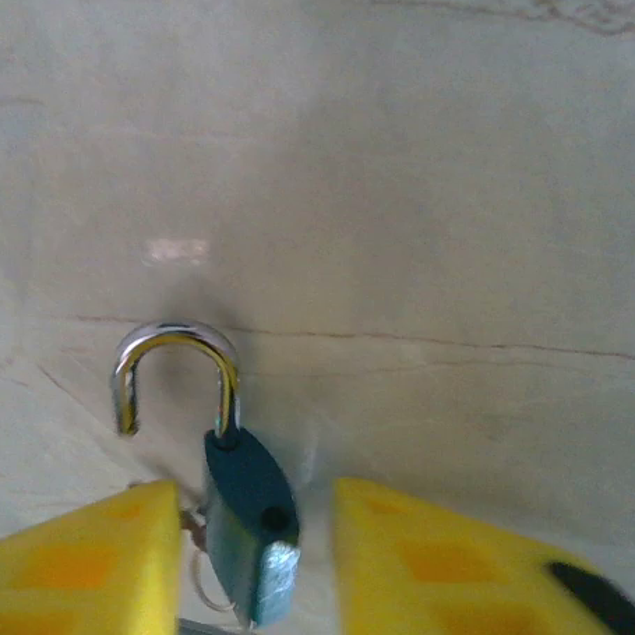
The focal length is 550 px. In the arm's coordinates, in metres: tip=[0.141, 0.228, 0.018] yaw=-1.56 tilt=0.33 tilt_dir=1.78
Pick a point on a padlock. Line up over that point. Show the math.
Padlock: pixel (251, 531)
Where the gripper would land: (253, 508)
Gap right in the image: about 0.002 m
Gap up in the image: about 0.005 m (as if seen from straight overhead; perspective puts the point's pixel below the landing spot)
Image right, in the arm's axes = (cos(yaw), sin(yaw)) = (cos(-1.56), sin(-1.56)) = (0.011, -1.000)
Image up, in the arm's axes = (-sin(yaw), cos(yaw)) = (1.000, 0.011)
Move = gap right * image right + gap up * image up = 0.002 * (0.011, -1.000) + 0.005 * (1.000, 0.011) = (0.005, -0.002) m
Target = tip + move = (0.141, 0.228) + (0.005, -0.002) = (0.146, 0.226) m
Length of the move = sqrt(0.005^2 + (-0.002)^2) = 0.005 m
Lined up to begin with (within 0.02 m)? 0.005 < 0.02, so yes
